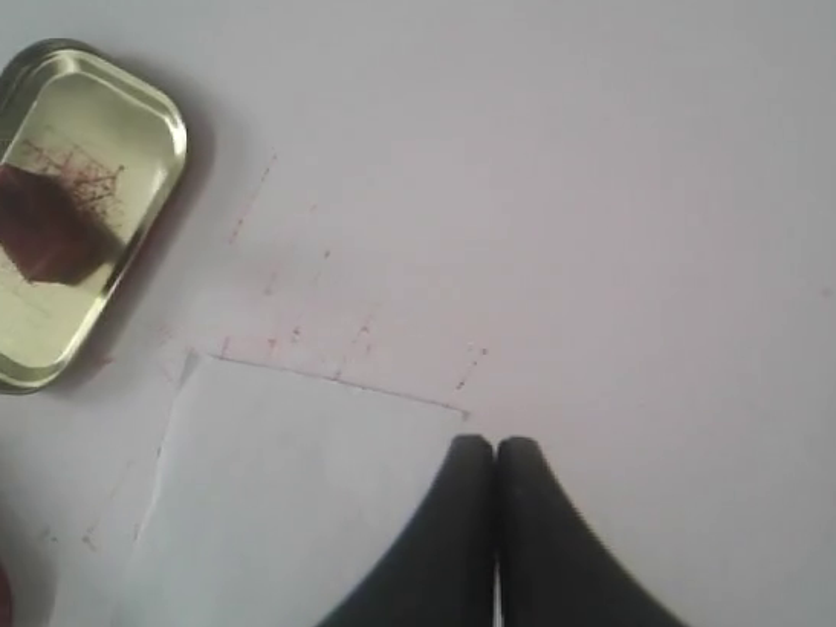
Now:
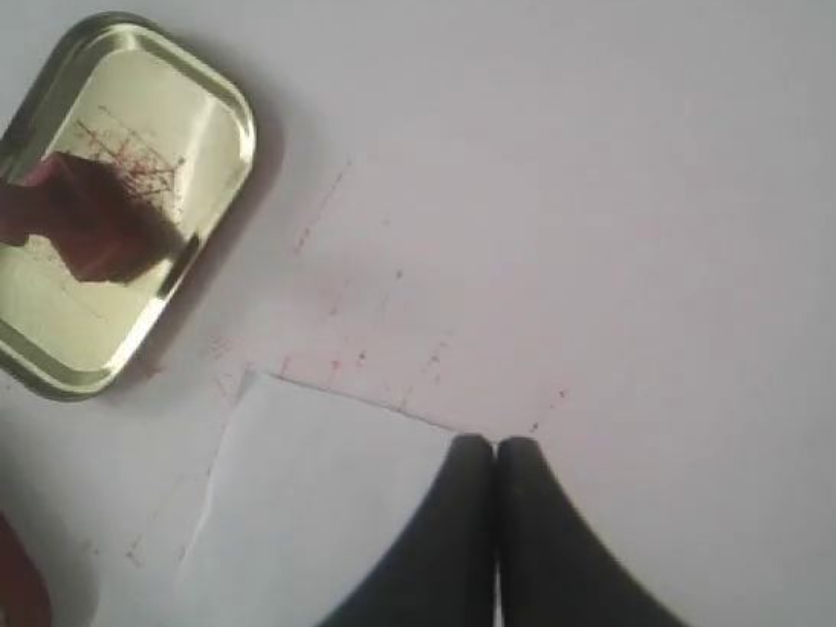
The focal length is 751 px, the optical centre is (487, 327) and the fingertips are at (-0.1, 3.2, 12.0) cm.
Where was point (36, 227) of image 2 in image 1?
out of view
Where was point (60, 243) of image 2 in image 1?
[12, 248]
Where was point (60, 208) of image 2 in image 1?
[8, 214]
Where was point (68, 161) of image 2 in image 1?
[16, 175]
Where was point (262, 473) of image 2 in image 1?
[208, 450]
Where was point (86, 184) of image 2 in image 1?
[34, 194]
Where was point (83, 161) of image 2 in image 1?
[31, 175]
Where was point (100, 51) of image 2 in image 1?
[44, 76]
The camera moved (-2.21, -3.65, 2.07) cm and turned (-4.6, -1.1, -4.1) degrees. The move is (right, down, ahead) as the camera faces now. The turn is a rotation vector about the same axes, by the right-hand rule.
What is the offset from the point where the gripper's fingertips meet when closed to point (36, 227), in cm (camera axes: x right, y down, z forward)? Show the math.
Same point in image 1: out of view, so can't triangulate
Depth ≈ 26.4 cm
Right of the camera ≈ -15.7 cm
Down from the camera ≈ -3.4 cm
Offset = (right, down, depth) − fingertips = (-15.7, -3.4, 26.4) − (-0.1, 3.2, 12.0) = (-15.6, -6.6, 14.4) cm
Between the fingers? no
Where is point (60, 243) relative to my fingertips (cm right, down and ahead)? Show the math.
Same point in image 1: (12, 248)
Lens distortion: small
With the camera's turn undone = (12, 248) rotated by (4.6, 1.1, 4.1) degrees = (35, 154)
Disparity in y = 154 − 243 = -89 px
Pixels from centre = 154 − 327 = -173 px
Depth = (focal length × move down − pixels from centre × move ahead) / disparity = (751 × (-3.65) − (-173) × 2.07) / (-89) = (-2741.15 − (-358.11)) / (-89) = -2383.04 / (-89) = 26.8 cm
Right of the camera ≈ -15.1 cm
Down from the camera ≈ -2.9 cm
Offset = (right, down, depth) − fingertips = (-15.1, -2.9, 26.8) − (-0.1, 3.2, 12.0) = (-15.0, -6.1, 14.8) cm
Between the fingers? no
